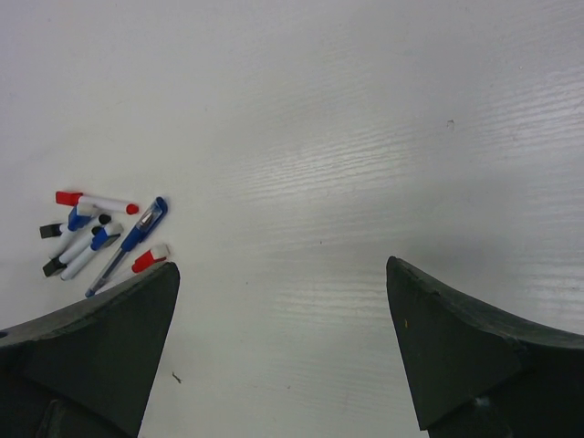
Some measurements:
How far back from the lens is the point at (217,239)? -> 273 millimetres
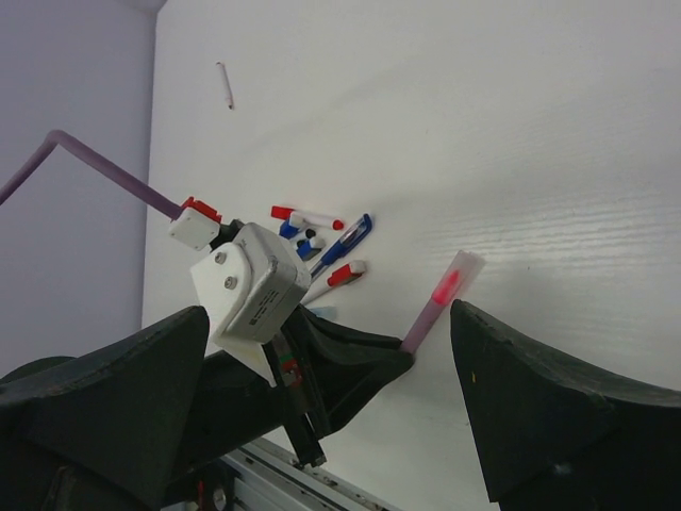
How far back from the lens is the point at (293,81)? -> 451 millimetres
